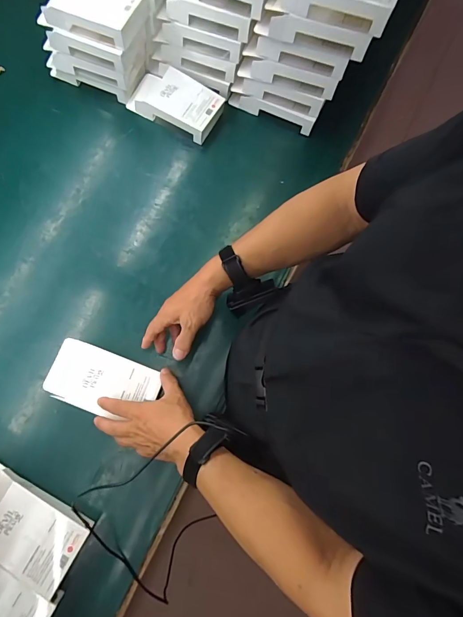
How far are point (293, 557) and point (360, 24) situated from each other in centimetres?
70.9

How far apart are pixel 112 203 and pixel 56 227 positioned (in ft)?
0.379

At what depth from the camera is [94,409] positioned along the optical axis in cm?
53.3

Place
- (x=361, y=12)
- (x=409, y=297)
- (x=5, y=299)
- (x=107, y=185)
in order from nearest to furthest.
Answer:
(x=409, y=297), (x=361, y=12), (x=5, y=299), (x=107, y=185)

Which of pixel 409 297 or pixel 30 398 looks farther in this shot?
pixel 30 398

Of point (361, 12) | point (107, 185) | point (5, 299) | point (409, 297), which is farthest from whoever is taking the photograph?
point (107, 185)

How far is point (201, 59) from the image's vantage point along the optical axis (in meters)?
0.656

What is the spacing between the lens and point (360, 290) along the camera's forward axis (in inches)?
12.35

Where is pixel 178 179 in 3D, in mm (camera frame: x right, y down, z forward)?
(-115, -265, 672)

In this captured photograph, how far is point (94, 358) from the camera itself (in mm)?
551

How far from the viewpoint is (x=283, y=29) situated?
56.0cm

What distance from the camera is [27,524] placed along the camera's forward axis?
492 mm

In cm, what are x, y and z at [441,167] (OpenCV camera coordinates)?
(15.9, -11.2, 28.2)

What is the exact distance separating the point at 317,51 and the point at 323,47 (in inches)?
0.50

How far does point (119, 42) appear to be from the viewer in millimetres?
561

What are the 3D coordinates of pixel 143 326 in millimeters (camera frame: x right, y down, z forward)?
(-165, 29, 607)

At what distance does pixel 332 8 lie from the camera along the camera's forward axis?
1.697ft

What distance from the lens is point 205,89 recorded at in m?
0.672

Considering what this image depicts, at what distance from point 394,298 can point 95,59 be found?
68.4 cm

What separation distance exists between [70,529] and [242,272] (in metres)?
0.446

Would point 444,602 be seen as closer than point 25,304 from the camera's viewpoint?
Yes

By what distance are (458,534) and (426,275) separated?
0.144m

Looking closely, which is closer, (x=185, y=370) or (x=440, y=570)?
(x=440, y=570)
